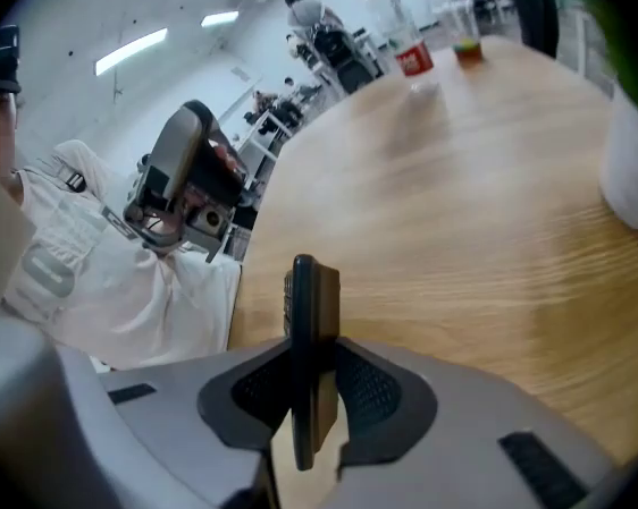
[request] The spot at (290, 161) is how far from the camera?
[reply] Roughly 0.481 meters.
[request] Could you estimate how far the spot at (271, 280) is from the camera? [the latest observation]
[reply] Around 0.315 meters.
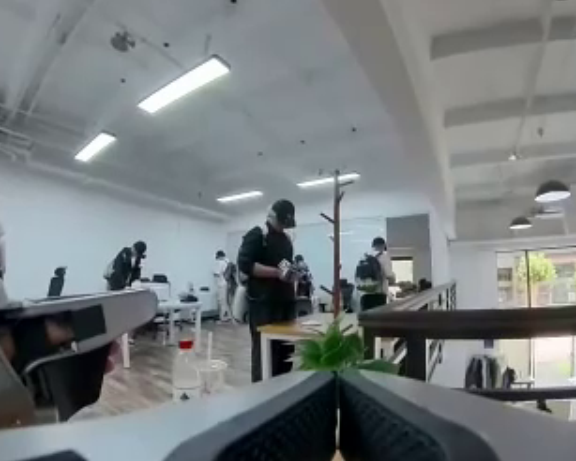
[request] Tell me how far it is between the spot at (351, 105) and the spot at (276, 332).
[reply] Just about 3.752 meters.
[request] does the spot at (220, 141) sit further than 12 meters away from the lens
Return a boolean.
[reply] false
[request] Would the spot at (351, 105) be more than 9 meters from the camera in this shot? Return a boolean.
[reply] false
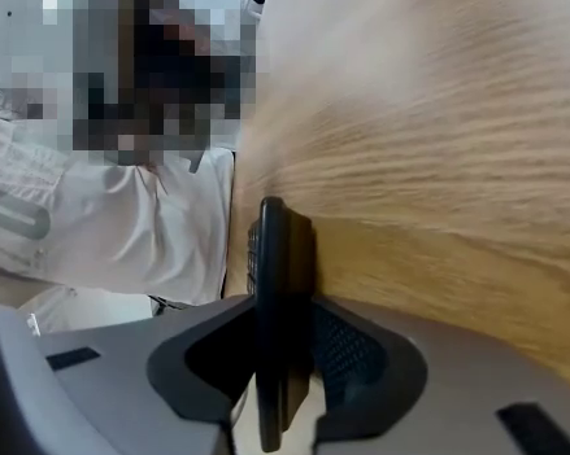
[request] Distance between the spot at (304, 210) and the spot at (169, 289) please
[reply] Estimated: 0.425 meters.
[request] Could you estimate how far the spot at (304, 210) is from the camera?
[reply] The spot at (304, 210) sits about 0.129 meters away.
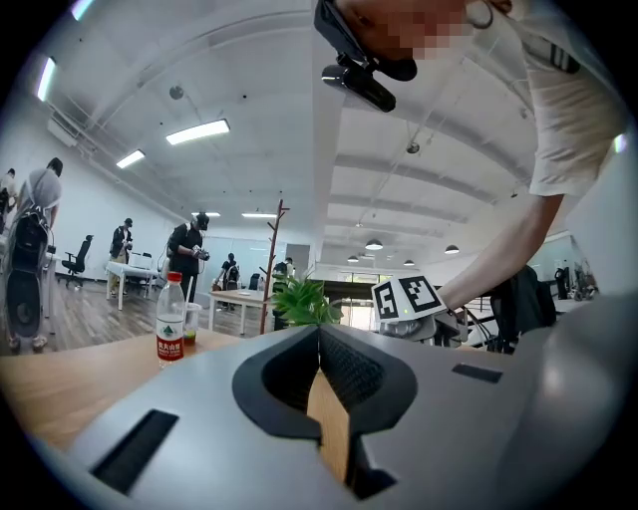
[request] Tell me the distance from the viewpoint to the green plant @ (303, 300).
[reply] The depth is 0.401 meters.
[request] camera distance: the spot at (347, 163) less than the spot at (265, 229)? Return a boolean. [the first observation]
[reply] true
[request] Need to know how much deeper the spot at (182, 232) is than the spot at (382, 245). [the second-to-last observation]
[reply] Roughly 0.302 meters.
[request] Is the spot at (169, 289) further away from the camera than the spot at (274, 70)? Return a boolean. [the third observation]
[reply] true
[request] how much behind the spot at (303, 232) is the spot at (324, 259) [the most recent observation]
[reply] Approximately 0.980 meters.
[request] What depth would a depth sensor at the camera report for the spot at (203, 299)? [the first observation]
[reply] The depth is 0.346 meters.
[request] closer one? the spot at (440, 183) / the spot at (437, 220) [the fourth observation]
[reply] That would be the spot at (440, 183).
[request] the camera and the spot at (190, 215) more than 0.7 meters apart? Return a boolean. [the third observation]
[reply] false
